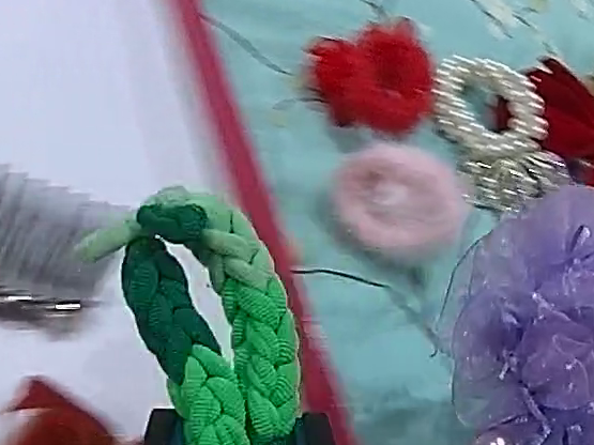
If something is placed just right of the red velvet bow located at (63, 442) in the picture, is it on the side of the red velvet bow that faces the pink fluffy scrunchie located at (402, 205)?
Yes.
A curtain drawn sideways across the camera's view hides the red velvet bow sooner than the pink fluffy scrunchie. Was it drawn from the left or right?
Left.
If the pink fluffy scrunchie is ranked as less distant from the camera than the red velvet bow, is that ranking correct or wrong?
Wrong.
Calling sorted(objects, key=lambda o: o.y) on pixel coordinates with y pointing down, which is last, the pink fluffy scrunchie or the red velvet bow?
The red velvet bow.
